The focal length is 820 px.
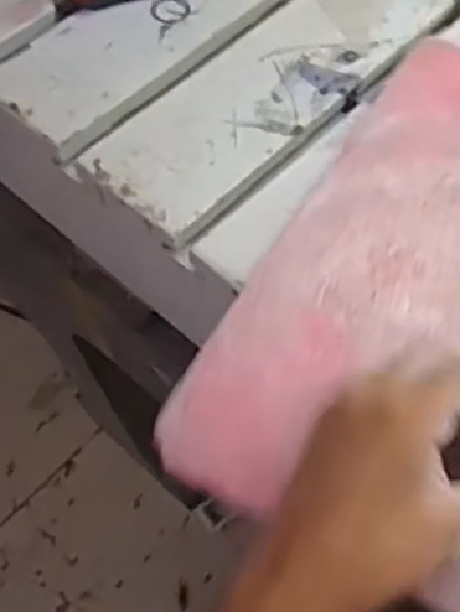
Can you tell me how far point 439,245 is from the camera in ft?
1.502

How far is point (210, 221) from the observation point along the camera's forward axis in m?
0.497

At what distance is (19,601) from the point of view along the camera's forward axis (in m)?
1.182

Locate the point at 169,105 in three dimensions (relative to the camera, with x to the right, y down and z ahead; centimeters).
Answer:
(-3.9, -13.2, 54.4)

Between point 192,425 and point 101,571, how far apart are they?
846 mm

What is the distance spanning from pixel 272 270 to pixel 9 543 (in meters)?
0.910

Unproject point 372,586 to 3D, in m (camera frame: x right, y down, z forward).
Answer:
(0.056, 0.110, 0.320)

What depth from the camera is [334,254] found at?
18.07 inches

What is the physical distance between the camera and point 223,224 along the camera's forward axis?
49.5cm

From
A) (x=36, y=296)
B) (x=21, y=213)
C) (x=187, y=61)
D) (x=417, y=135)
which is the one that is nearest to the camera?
(x=417, y=135)

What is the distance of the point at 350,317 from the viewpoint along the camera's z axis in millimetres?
442

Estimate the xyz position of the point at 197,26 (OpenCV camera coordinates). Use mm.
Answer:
(-22, -197, 578)

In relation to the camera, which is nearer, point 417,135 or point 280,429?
point 280,429

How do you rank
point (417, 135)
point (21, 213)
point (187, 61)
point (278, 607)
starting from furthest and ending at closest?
1. point (21, 213)
2. point (187, 61)
3. point (417, 135)
4. point (278, 607)

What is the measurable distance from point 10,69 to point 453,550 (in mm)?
419

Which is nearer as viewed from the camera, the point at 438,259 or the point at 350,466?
the point at 350,466

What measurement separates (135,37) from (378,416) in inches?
13.82

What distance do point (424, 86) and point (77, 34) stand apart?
0.793 feet

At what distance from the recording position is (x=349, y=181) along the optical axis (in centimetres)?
48.3

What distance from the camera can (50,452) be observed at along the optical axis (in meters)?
1.290

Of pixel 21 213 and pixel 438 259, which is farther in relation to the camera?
pixel 21 213

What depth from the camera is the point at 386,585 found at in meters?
0.321
